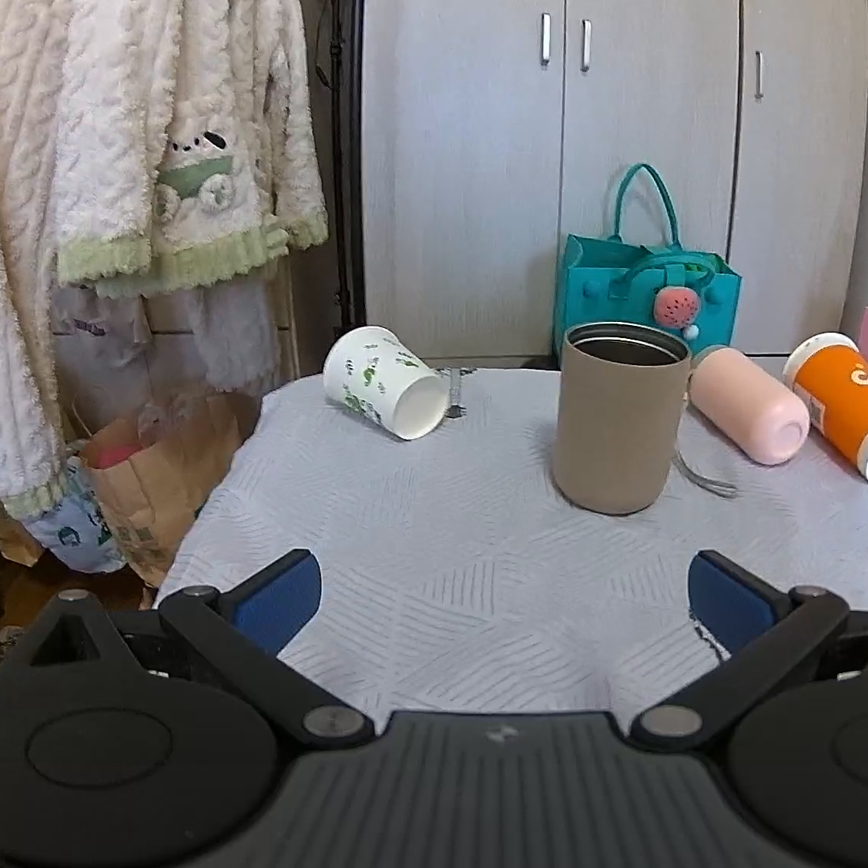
**Question:** Of the two, the teal bag @ (604, 277) and the tall taupe cylindrical tumbler @ (621, 374), which one is farther back?
**Answer:** The teal bag.

**Question:** What's the straight distance from the orange cup @ (852, 409) over to the pink cup @ (732, 392)? Spell it out.
**Answer:** One hundred five millimetres.

**Question:** Estimate the actual length of the tall taupe cylindrical tumbler @ (621, 374). Spell it out.
**Answer:** One hundred twenty-one millimetres.

**Question:** With the gripper opened to 100 millimetres, will the tall taupe cylindrical tumbler @ (621, 374) fit between the fingers? (Y/N)
**Answer:** Y.

